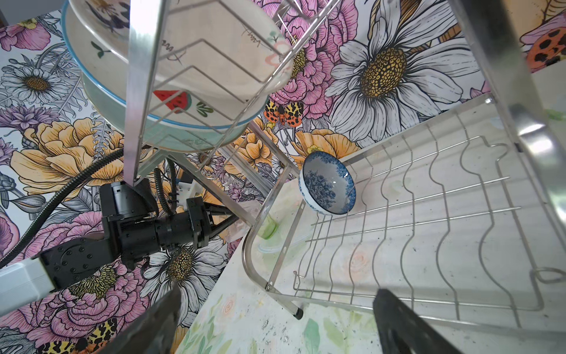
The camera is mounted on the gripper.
The white plate at pixel [95, 11] is the destination. Which way should the blue-and-white bowl at pixel [327, 188] be pushed: left or right? left
Down or up — which way should the gripper shift in the frame to approach the white plate at pixel [95, 11]? up
Tell me if the white plate at pixel [95, 11] is up or down from the blue-and-white bowl at pixel [327, 188] in this photo. up
